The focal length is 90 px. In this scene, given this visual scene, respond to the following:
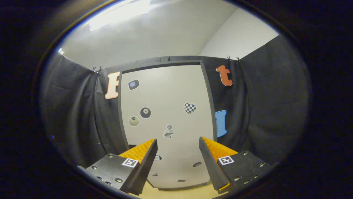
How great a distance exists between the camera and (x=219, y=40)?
4.381 feet

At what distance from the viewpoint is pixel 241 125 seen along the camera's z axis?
0.655 metres

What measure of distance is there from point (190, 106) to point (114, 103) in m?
0.645

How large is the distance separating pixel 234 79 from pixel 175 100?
775 mm

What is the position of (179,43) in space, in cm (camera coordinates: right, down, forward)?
(2.0, -164.8, 172.7)

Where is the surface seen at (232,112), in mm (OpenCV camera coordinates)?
(468, 90, 691)

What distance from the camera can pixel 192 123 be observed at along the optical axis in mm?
235

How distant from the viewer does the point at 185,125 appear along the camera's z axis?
0.233 meters

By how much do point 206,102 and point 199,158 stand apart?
19.9 cm

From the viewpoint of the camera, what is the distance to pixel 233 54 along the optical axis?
1.104m

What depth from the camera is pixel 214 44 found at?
1.558 m

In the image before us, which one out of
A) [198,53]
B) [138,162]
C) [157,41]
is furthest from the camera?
[198,53]

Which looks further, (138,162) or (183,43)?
(183,43)

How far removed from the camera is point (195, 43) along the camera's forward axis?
178.5 cm

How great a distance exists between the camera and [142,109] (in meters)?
0.232

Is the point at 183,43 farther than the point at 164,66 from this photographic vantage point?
Yes

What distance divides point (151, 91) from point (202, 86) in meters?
0.148

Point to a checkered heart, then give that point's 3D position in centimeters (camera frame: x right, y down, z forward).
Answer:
[189, 107], at (3.1, 1.5, 24.1)

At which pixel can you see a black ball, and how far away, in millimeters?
(145, 112), 231 millimeters
